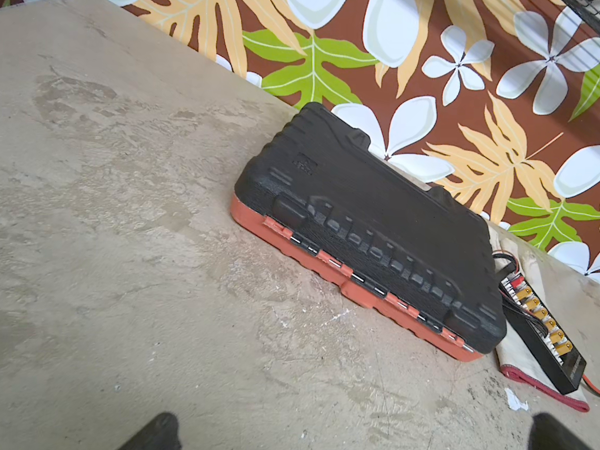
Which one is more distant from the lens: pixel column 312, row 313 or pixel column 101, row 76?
Farther: pixel column 101, row 76

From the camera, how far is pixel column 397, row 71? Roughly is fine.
Roughly 506mm from the viewpoint.

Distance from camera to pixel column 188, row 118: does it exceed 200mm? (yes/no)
yes

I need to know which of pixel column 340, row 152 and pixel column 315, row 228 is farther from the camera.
Pixel column 340, row 152 is the farther one.

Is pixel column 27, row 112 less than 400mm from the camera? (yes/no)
yes

